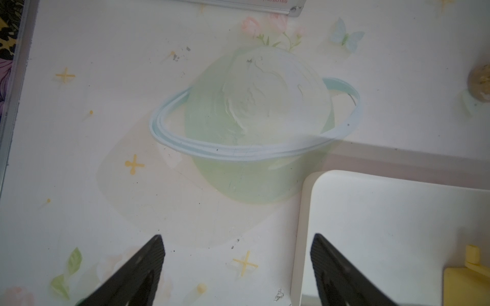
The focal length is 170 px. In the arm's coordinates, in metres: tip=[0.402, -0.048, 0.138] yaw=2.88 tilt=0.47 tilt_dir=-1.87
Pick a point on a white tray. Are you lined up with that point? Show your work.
White tray: pixel (402, 226)
Spot straight below the gripper: (237, 190)
Offset right in the picture ≈ 0.218 m
Offset up in the picture ≈ -0.048 m
Picture right, in the arm's axes = (cos(yaw), sin(yaw)) = (cos(2.88), sin(2.88)) = (-0.966, 0.259)
Picture up, in the arm's axes = (-sin(yaw), cos(yaw)) = (-0.259, -0.966)
Move = offset right · picture right + offset up · picture up = 0.218 · (-0.966, 0.259) + (-0.048) · (-0.259, -0.966) = (-0.198, 0.103) m
Target = tip + move = (0.402, -0.048) + (-0.198, 0.103) = (0.204, 0.055) m
Distance to move = √((-0.198)² + 0.103²) = 0.223 m
Lined up (within 0.02 m)? 0.223 ≥ 0.02, so no
